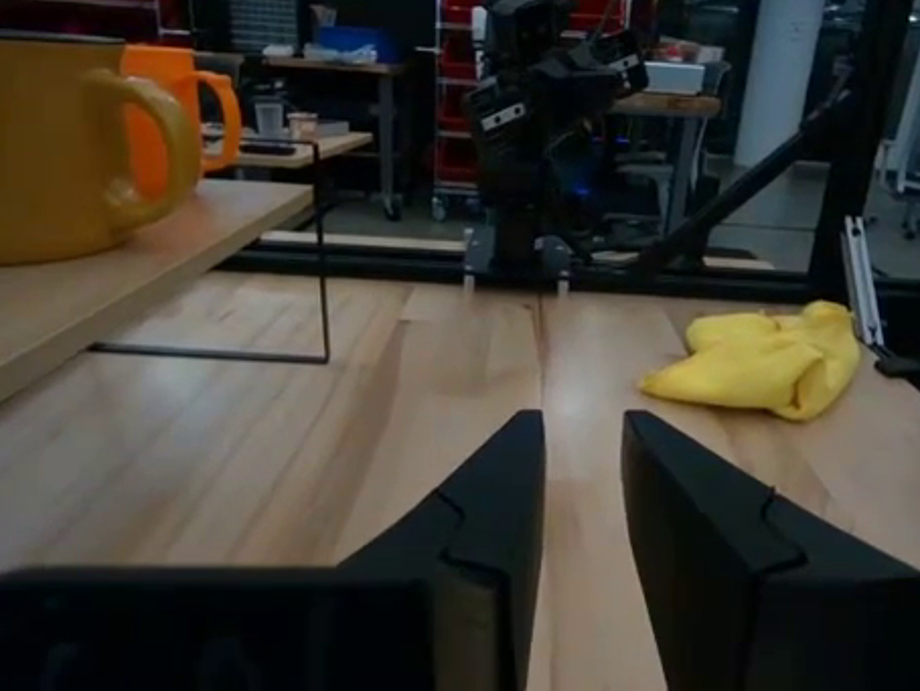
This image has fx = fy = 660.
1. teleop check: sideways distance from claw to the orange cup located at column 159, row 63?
left by 249 mm
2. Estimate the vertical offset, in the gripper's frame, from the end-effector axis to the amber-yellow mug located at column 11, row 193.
up by 17 mm
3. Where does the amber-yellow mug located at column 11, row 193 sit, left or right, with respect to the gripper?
left
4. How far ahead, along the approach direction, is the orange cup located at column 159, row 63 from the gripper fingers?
346 mm
